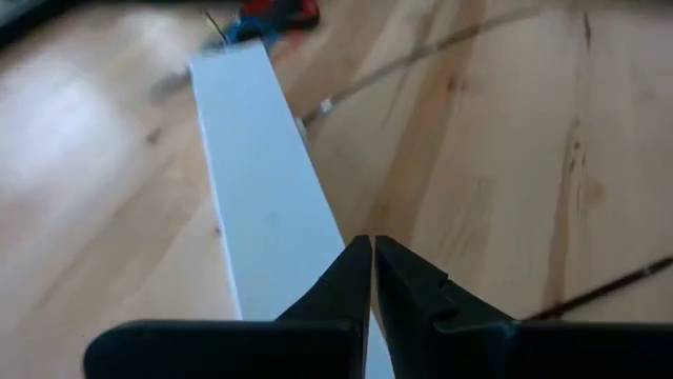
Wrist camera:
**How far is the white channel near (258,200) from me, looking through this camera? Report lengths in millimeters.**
The white channel near (258,200) sits about 156 millimeters away.

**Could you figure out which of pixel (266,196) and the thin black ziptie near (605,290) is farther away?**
That would be the thin black ziptie near (605,290).

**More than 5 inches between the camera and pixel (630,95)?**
Yes

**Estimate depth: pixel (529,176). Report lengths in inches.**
Depth: 9.6 inches.

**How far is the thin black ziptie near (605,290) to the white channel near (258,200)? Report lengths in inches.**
Looks like 8.0 inches.

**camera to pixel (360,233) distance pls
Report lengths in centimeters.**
21.8 centimeters, roughly.

